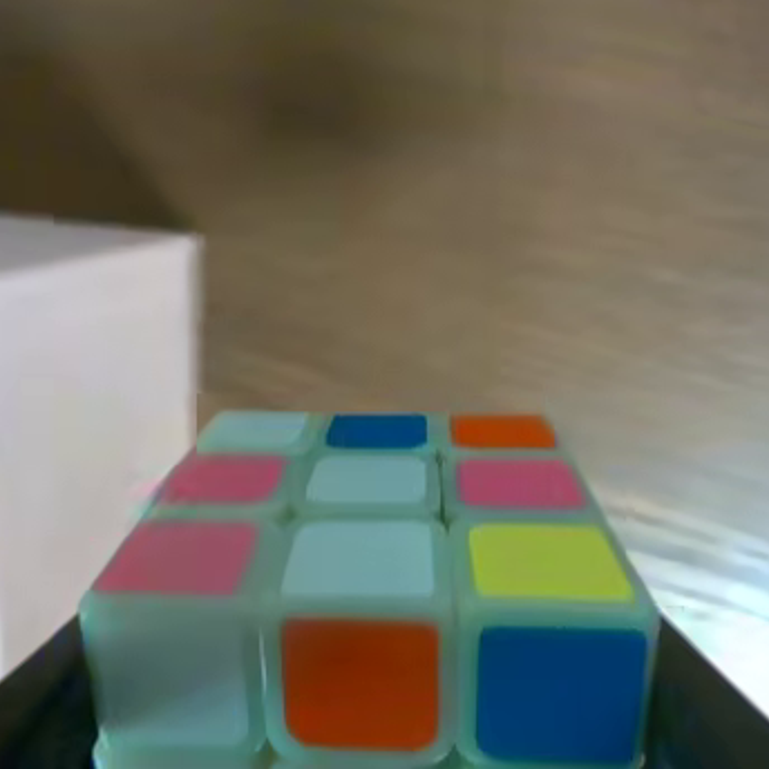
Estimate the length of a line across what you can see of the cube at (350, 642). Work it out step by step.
Actual size ≈ 1.8 cm
Opposite edges: (267, 642), (452, 642)
Size in pixels = 452 − 267 = 185 px
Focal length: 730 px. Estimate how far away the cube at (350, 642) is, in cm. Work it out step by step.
Depth = focal length × actual size / size in pixels = 730 × 1.8 / 185 = 7.1 cm
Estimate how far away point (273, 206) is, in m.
0.239
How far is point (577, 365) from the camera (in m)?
0.218
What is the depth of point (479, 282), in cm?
22.2
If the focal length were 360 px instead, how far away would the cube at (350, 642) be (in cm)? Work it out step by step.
Depth = focal length × actual size / size in pixels = 360 × 1.8 / 185 = 3.5 cm
